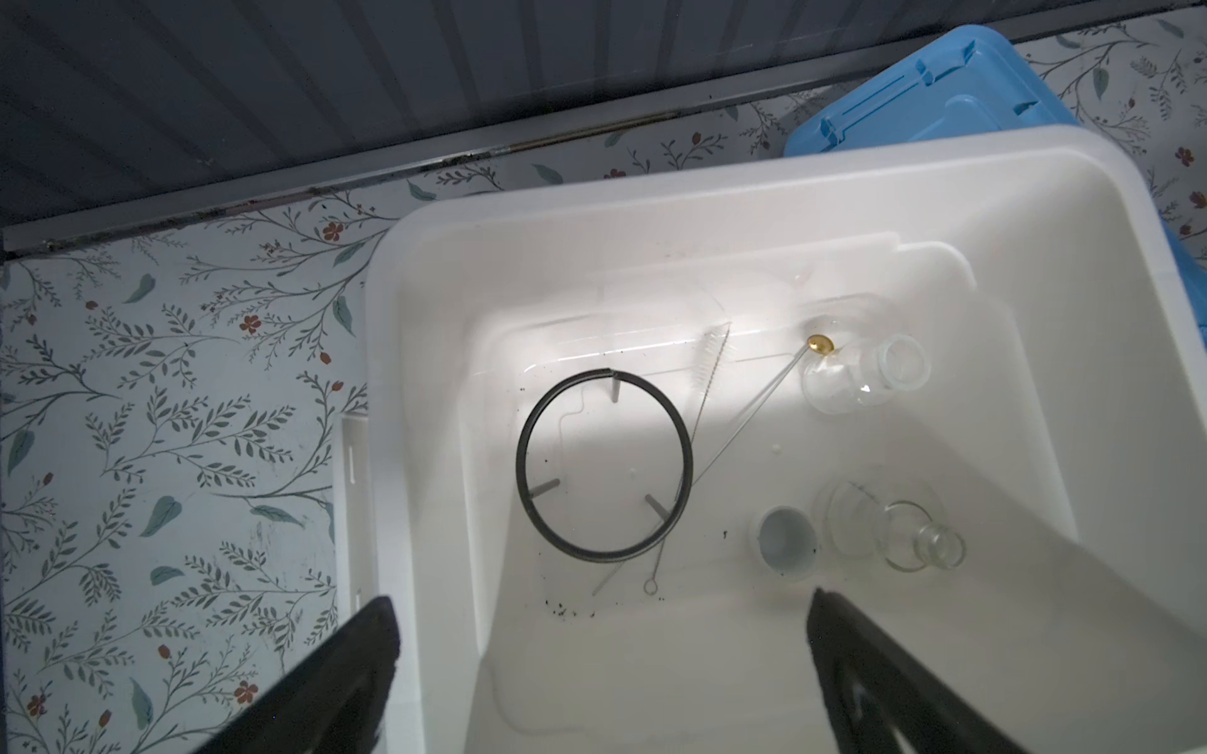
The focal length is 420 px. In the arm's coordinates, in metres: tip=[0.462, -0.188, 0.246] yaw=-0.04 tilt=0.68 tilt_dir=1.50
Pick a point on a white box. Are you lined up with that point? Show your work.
White box: at (783, 170)
Going straight down, the gripper lands at: (594, 519)
Offset right in the image ≈ 0.077 m
Offset up in the image ≈ 0.144 m
Image right, in the arm's axes = (cos(yaw), sin(yaw)) = (cos(-0.04), sin(-0.04)) = (0.999, -0.040)
Image up, in the arm's axes = (-sin(yaw), cos(yaw)) = (0.040, 0.999)
Move = offset right * image right + offset up * image up = 0.077 * (0.999, -0.040) + 0.144 * (0.040, 0.999) = (0.083, 0.141) m
Target = tip + move = (0.462, -0.188) + (0.083, 0.141) = (0.545, -0.047) m
Distance to move = sqrt(0.083^2 + 0.141^2) = 0.164 m
Lined up (within 0.02 m)? 0.164 >= 0.02, so no
